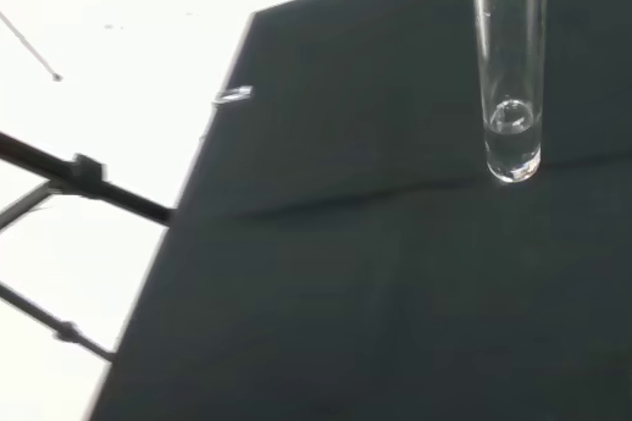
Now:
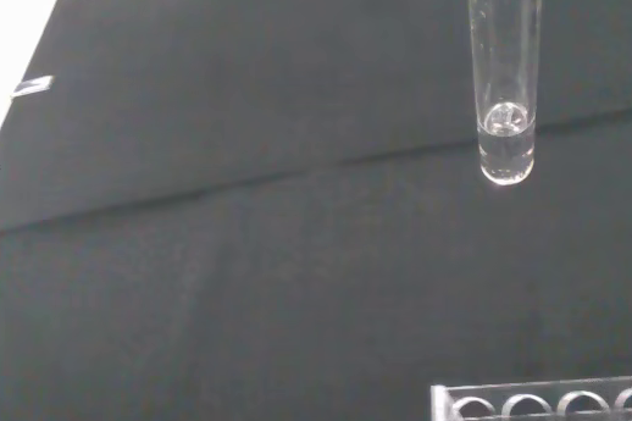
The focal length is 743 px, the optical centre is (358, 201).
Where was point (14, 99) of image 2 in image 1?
[218, 106]
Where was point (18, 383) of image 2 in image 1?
[231, 354]
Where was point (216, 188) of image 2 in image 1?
[405, 188]
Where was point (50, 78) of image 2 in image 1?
[250, 88]
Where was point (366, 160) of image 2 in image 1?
[553, 165]
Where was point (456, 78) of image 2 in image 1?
out of view
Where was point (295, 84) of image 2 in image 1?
[479, 94]
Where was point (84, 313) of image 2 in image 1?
[287, 295]
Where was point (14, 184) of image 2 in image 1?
[221, 181]
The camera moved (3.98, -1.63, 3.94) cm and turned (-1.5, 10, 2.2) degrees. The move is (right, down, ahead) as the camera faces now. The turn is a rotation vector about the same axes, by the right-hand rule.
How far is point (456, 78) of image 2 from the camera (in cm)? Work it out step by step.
Match in image 1: out of view, so can't triangulate
Estimated depth ≈ 57.2 cm
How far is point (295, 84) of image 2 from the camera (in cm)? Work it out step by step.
Match in image 1: (479, 94)
Lens distortion: small
With the camera's turn undone = (479, 94) rotated by (1.5, -10, -2.2) degrees = (344, 73)
Parallax in x = 344 - 295 = 49 px
Pixels from centre = 344 - 358 = -14 px
Depth = (focal length · move right - pixels from centre · move ahead) / parallax = (743 · 3.98 - (-14) · 3.94) / 49 = (2957.14 - (-55.16)) / 49 = 3012.3 / 49 = 61.5 cm
